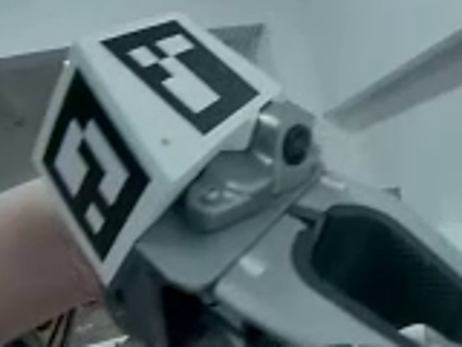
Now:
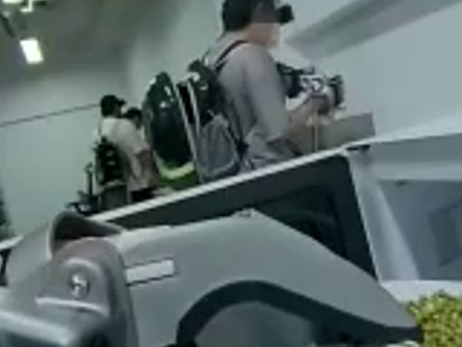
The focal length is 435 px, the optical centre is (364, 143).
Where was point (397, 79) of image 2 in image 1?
[432, 152]
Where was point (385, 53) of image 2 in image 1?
[421, 125]
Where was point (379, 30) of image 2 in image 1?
[410, 103]
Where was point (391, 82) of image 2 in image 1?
[426, 155]
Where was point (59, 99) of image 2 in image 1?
hidden
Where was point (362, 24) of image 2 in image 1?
[398, 95]
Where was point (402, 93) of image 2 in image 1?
[438, 167]
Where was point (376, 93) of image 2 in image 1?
[412, 163]
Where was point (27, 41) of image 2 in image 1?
hidden
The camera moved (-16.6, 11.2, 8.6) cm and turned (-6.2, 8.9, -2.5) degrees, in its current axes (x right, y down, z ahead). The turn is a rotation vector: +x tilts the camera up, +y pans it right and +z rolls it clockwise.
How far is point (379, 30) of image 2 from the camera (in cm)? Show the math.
In image 1: (410, 103)
Lens distortion: small
Corrected for the turn = (410, 103) rotated by (6.2, -8.9, 2.5) degrees = (345, 56)
Disparity in x = 345 − 379 = -34 px
Pixels from centre = 345 − 364 = -19 px
Depth = (focal length × move right − pixels from centre × move ahead) ÷ disparity = (435 × (-16.6) − (-19) × 8.6) ÷ (-34) = (-7221 − (-163.4)) ÷ (-34) = -7057.6 ÷ (-34) = 207.6 cm
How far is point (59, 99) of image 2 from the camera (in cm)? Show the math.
In image 1: hidden, so can't triangulate
Estimated depth ≈ 440.9 cm
